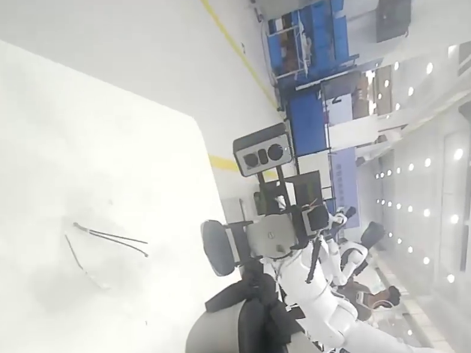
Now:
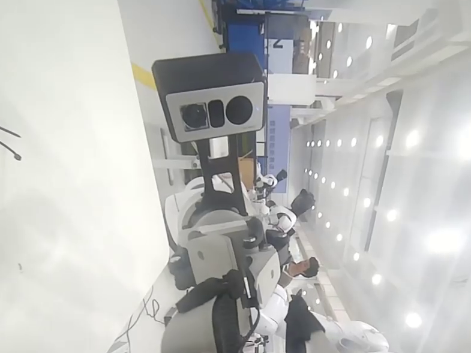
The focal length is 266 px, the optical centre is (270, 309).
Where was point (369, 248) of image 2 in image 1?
[466, 267]
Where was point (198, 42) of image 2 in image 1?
[267, 123]
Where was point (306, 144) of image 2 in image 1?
[375, 176]
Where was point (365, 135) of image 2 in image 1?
[441, 153]
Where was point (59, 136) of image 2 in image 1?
[168, 233]
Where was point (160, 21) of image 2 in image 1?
[237, 119]
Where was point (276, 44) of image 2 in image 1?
[334, 101]
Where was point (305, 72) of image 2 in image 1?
[365, 114]
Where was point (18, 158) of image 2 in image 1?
[146, 256]
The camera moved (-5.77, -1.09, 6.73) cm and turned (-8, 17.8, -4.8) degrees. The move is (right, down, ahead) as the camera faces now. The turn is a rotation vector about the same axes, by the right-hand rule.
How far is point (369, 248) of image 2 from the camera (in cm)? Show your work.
Same point in image 1: (466, 267)
Lens distortion: small
Corrected for the turn = (466, 267) rotated by (8, -17.8, 4.8) degrees = (366, 249)
Shift in x = 366 - 369 = -3 px, too small to triangulate
Depth ≈ 625.9 cm
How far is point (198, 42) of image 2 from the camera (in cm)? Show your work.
Same point in image 1: (267, 123)
Lens distortion: small
Corrected for the turn = (267, 123) rotated by (8, -17.8, 4.8) degrees = (196, 47)
Shift in y = 47 - 42 = 5 px, too small to triangulate
Depth ≈ 385.2 cm
